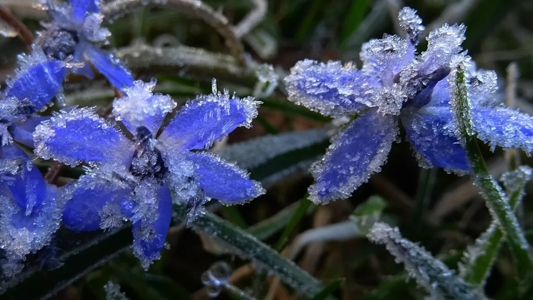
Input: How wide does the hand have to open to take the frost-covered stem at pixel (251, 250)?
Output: about 2mm
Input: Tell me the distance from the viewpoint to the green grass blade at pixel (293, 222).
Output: about 80mm
